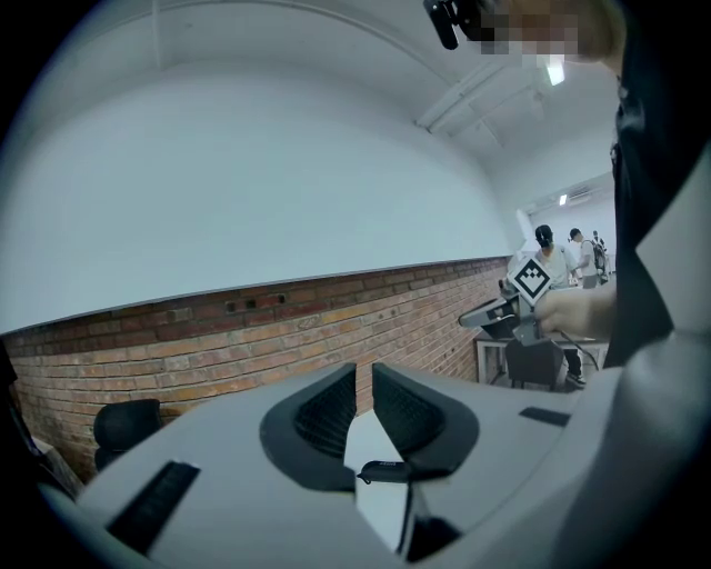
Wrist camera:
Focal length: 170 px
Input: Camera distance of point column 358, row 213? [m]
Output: Its depth is about 0.690 m.
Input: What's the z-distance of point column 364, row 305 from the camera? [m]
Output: 0.810 m or so.
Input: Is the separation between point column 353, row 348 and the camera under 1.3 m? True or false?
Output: true
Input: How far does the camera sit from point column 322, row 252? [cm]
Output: The camera is 59.3 cm from point column 322, row 252.
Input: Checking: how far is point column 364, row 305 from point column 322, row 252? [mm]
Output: roughly 347 mm
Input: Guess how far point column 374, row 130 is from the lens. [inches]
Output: 33.6 in, roughly.
